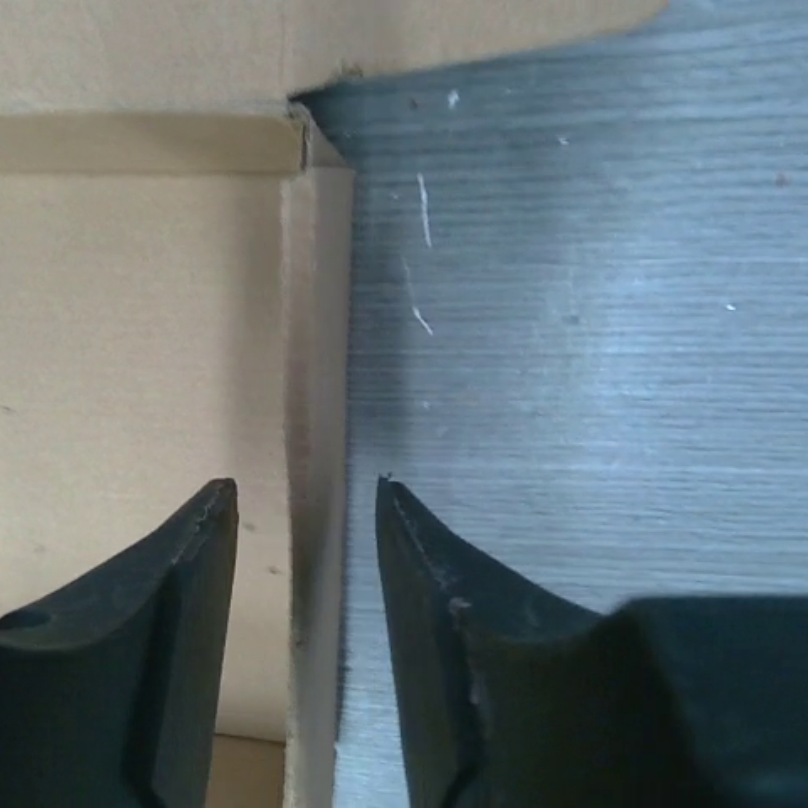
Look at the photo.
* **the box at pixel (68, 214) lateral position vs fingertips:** 60 millimeters left
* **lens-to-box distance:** 168 millimeters
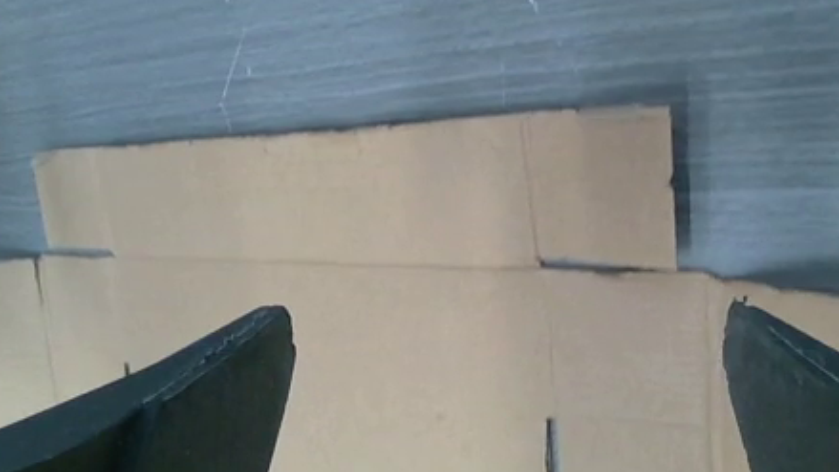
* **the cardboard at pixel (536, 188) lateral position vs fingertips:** 11 millimeters right
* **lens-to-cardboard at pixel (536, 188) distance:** 286 millimeters
